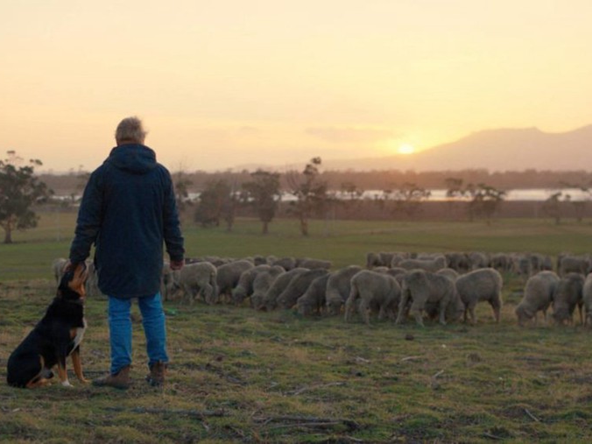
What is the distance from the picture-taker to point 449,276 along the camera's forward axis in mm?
20437

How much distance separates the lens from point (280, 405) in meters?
8.23

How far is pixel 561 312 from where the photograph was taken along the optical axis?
19.5m

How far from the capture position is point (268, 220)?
74.7 metres

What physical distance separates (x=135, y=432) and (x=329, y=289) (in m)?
13.0

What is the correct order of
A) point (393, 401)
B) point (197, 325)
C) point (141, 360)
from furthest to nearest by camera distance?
1. point (197, 325)
2. point (141, 360)
3. point (393, 401)

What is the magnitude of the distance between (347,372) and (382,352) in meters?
2.46

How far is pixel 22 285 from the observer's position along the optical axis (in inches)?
938

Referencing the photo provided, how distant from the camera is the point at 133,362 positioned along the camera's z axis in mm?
10546

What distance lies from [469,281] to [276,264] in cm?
984

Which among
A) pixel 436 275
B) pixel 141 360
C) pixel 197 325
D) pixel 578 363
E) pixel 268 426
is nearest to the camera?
pixel 268 426

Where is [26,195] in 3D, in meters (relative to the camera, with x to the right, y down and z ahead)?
(-21.67, -2.11, 65.56)

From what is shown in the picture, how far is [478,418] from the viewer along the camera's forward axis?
330 inches

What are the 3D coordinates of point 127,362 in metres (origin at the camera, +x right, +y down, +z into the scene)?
(-1.77, 1.47, 8.55)

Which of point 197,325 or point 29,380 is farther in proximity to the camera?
point 197,325

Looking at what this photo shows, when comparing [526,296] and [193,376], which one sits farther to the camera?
[526,296]

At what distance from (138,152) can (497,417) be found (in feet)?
15.2

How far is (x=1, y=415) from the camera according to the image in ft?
23.2

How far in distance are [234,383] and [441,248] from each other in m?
44.6

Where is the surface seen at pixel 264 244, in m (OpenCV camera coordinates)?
(-2.20, 1.56, 56.17)

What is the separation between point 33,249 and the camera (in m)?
52.6

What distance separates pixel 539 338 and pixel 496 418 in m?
8.70
